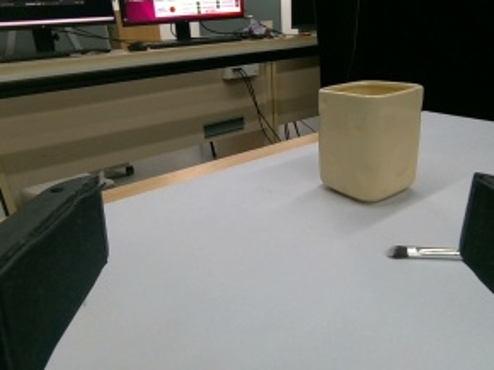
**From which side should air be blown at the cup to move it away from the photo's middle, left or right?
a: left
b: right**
a: left

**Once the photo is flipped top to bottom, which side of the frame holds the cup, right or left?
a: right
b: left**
a: right

